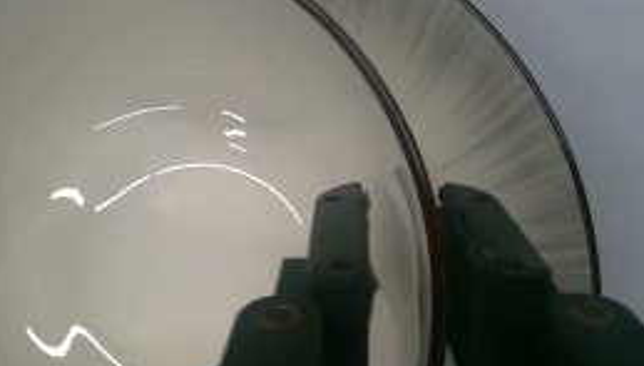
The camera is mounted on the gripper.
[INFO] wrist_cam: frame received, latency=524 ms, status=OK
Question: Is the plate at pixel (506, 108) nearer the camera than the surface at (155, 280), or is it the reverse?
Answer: plate at pixel (506, 108)

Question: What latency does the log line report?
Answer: 524 ms

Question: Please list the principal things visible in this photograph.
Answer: Gripper jaws, glossy round dishware, pale surface

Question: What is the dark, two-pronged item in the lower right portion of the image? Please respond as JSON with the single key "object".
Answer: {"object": "gripper"}

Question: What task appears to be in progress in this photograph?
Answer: Grasping dishware by its rim

